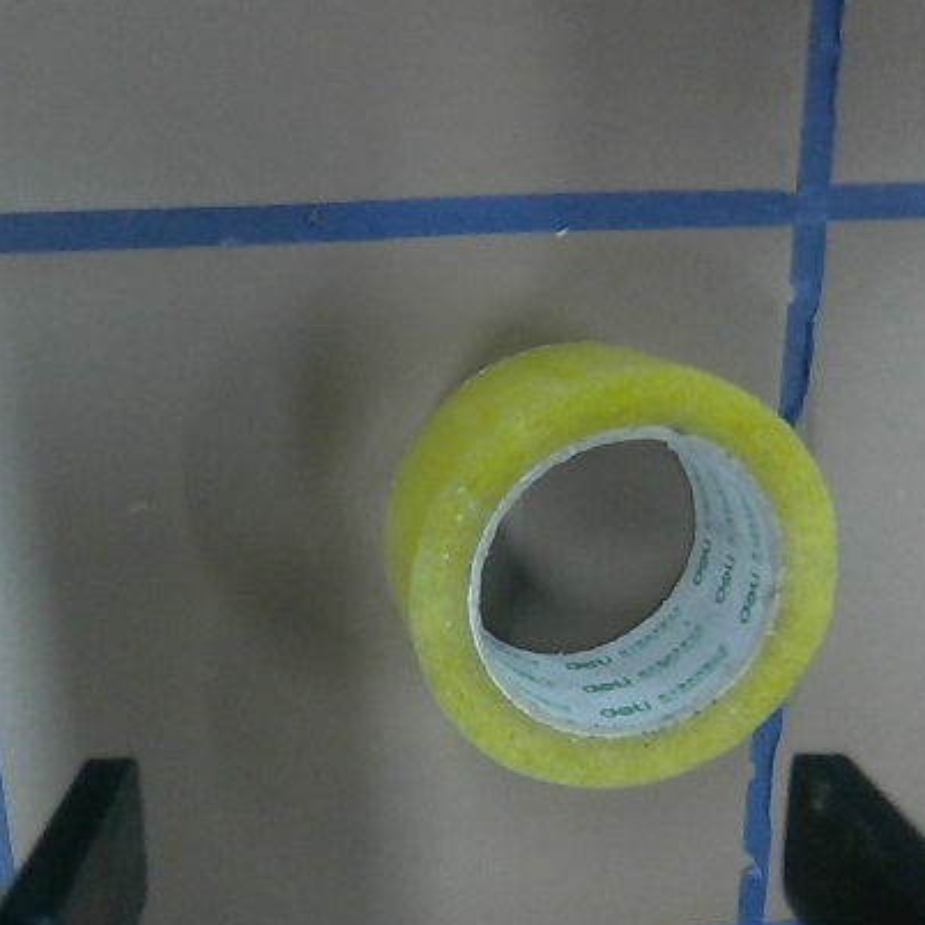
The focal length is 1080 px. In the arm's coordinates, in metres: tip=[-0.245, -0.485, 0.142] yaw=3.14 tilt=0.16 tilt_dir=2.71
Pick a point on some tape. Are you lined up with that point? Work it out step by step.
Tape: pixel (650, 705)
Spot straight below the gripper: (356, 518)
Gap right in the image ≈ 0.075 m
Gap up in the image ≈ -0.047 m
Image right, in the arm's axes = (cos(yaw), sin(yaw)) = (cos(3.14), sin(3.14)) = (-1.000, 0.002)
Image up, in the arm's axes = (-sin(yaw), cos(yaw)) = (-0.002, -1.000)
Move = gap right · image right + gap up · image up = 0.075 · (-1.000, 0.002) + (-0.047) · (-0.002, -1.000) = (-0.075, 0.047) m
New position = tip + move = (-0.245, -0.485) + (-0.075, 0.047) = (-0.320, -0.438) m
Length of the move = √((-0.075)² + 0.047²) = 0.089 m
Lined up (within 0.02 m)? 0.089 ≥ 0.02, so no
